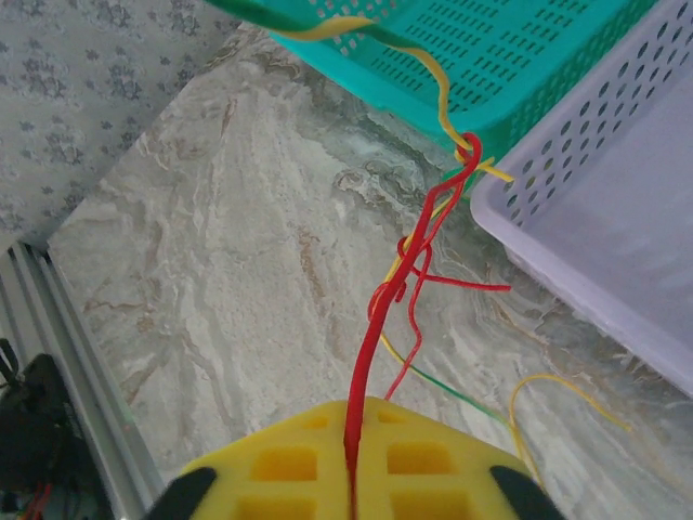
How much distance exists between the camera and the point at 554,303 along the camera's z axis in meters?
0.259

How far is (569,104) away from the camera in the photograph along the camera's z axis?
215 millimetres

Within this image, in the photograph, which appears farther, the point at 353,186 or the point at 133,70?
the point at 133,70

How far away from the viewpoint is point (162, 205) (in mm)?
458

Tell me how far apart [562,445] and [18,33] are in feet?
2.061

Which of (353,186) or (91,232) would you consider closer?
(353,186)

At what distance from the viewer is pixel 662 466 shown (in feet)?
0.687

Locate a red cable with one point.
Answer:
(378,314)

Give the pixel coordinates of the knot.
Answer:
(466, 152)

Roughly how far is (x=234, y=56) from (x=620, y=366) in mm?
509

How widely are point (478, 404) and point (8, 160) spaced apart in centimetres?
59.1

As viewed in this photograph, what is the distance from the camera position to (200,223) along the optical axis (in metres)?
0.421

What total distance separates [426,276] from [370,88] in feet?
0.428

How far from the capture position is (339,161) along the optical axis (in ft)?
1.234

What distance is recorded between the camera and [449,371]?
269 mm

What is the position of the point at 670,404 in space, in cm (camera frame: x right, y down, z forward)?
(16.7, 7.5, 21.7)

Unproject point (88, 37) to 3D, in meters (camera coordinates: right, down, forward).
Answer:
(-0.307, -0.263, 0.494)

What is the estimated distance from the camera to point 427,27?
39.1cm

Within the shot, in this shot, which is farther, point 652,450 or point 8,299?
point 8,299
